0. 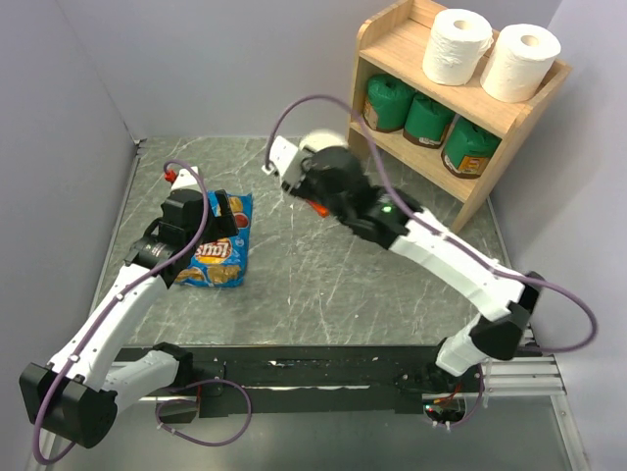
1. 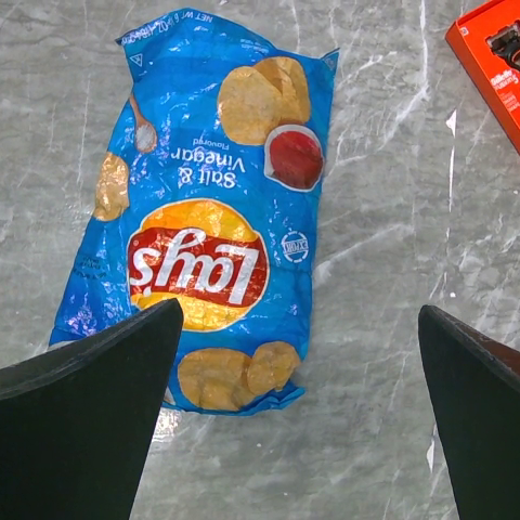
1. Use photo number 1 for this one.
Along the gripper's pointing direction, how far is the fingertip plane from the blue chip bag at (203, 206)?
approx. 14.3 centimetres
